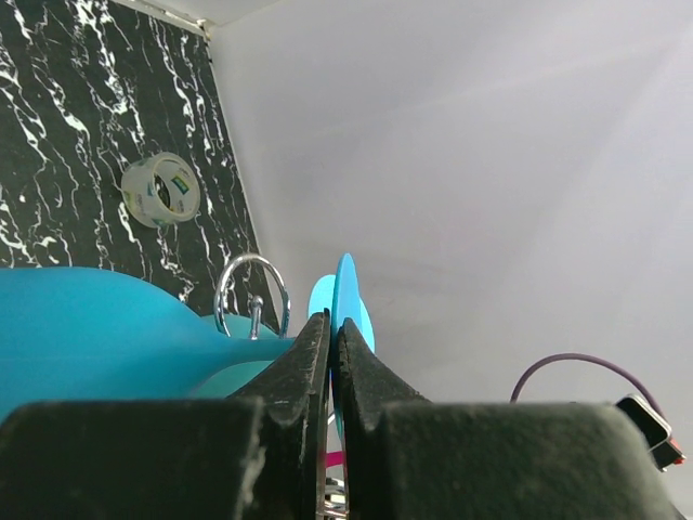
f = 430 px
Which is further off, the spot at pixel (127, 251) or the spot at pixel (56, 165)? spot at pixel (127, 251)
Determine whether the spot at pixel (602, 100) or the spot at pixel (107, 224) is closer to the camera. spot at pixel (107, 224)
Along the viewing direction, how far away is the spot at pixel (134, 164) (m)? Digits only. 0.552
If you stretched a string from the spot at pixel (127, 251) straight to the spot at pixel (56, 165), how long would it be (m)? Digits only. 0.126
